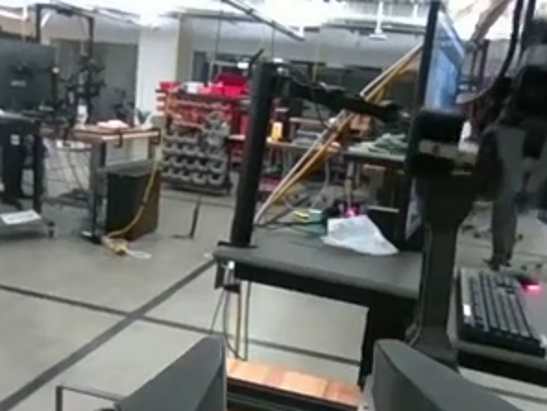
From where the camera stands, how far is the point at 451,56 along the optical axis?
1.19 metres

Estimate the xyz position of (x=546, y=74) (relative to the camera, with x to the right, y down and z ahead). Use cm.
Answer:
(19.2, -9.1, 44.0)

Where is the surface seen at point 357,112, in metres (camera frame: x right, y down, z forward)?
(0.195, -0.215, 1.440)

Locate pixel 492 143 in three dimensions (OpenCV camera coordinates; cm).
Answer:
(16.5, -4.6, 46.5)

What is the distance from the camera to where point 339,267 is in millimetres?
1286

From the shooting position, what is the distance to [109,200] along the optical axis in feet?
15.74

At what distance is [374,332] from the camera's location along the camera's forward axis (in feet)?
4.01

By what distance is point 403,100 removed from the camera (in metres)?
1.46

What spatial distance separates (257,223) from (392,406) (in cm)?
141.2

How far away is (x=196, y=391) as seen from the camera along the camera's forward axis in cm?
7.9

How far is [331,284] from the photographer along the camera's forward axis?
1.24 metres

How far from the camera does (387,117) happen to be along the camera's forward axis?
4.778 feet

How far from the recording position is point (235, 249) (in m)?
1.35
